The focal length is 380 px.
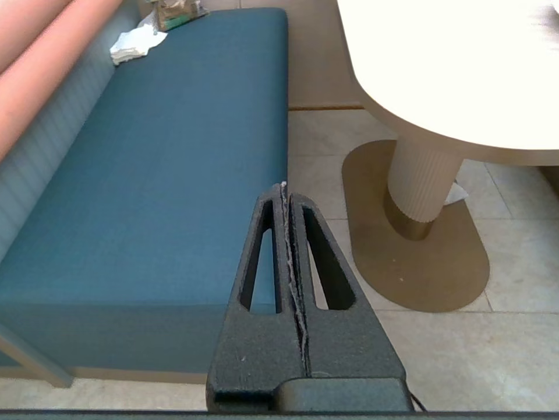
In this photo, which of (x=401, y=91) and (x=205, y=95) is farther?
(x=205, y=95)

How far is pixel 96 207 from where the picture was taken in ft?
2.149

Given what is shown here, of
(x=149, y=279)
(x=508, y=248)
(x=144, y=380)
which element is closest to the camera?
(x=149, y=279)

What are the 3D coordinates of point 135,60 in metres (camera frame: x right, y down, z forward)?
(-0.416, -0.426, 1.062)

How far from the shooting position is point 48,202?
67.2 centimetres

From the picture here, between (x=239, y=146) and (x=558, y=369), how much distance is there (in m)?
0.911

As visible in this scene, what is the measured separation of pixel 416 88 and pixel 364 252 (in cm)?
81.7

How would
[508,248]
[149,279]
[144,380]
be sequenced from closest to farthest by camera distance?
1. [149,279]
2. [144,380]
3. [508,248]

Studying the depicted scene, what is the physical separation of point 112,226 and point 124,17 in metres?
0.853

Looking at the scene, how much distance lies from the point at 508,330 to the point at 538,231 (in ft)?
1.253

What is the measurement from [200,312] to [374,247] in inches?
30.06

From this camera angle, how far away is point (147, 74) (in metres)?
0.996

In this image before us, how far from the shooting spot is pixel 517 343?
0.989 m

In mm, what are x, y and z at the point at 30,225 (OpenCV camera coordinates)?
(-440, 27, 632)

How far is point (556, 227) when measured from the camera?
1.236 metres

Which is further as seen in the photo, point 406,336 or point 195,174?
point 406,336

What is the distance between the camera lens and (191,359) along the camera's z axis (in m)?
0.697

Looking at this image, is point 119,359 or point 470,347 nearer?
point 119,359

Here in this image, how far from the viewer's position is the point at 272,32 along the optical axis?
114.5 cm

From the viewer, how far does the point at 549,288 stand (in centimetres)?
109.7

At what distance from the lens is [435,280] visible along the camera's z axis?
1.104 metres

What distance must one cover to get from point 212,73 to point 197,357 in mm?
686

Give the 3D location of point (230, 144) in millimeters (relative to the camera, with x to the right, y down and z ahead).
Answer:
(-101, -130, 757)
